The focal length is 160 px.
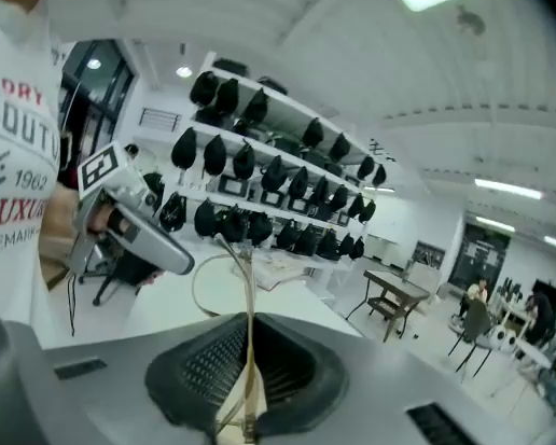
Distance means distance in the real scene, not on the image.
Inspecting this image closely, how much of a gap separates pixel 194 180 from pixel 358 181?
1.743m

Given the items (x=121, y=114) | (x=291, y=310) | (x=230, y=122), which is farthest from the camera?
(x=121, y=114)

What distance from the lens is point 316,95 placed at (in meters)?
2.173

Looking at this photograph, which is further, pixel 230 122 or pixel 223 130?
pixel 230 122

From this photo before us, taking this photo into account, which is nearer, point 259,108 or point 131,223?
point 131,223

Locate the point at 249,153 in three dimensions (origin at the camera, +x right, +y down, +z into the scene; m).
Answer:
(-0.176, -0.447, 0.995)

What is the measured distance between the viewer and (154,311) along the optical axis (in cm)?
28.1

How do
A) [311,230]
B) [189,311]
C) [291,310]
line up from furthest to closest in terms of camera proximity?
[311,230], [291,310], [189,311]

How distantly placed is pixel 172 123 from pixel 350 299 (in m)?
7.490

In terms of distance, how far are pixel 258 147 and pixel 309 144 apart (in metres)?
0.448

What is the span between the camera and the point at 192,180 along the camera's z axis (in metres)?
0.958

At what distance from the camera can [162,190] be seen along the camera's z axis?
3.905 ft

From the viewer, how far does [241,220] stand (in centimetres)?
108.0

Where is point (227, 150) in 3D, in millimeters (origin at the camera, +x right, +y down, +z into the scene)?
(-375, -563, 1161)

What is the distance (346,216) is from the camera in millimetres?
1874

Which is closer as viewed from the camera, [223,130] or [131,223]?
[131,223]

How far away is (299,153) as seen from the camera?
142.2 cm

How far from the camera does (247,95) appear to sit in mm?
1022

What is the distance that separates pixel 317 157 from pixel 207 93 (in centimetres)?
107.9

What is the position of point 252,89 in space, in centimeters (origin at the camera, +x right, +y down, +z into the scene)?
(-15.0, -93.3, 96.0)

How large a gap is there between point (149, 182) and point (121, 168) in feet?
4.649

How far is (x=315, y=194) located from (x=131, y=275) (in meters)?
1.329

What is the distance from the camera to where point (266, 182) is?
113.4 cm
